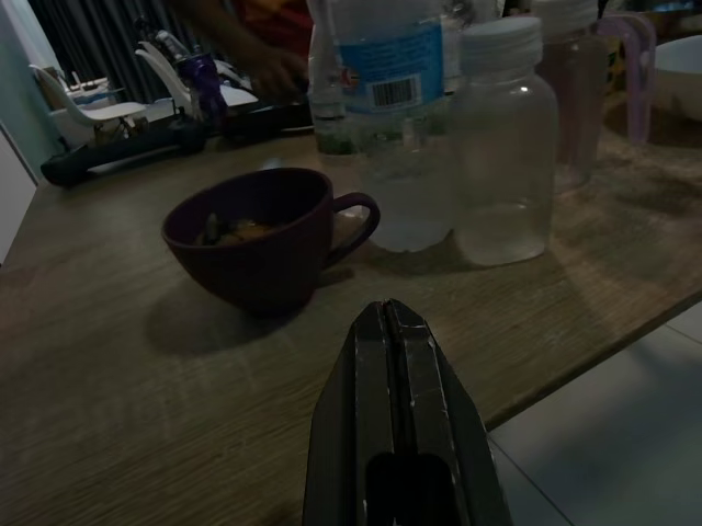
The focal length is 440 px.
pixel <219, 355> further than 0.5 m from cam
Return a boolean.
false
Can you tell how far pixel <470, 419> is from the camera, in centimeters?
7.1 cm, roughly.
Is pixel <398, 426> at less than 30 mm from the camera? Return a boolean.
false
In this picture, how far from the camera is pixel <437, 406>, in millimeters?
It's about 71 mm away.
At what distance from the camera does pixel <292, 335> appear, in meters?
Looks like 0.235 m.
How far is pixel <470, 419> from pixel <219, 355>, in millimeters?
Approximately 188 mm.
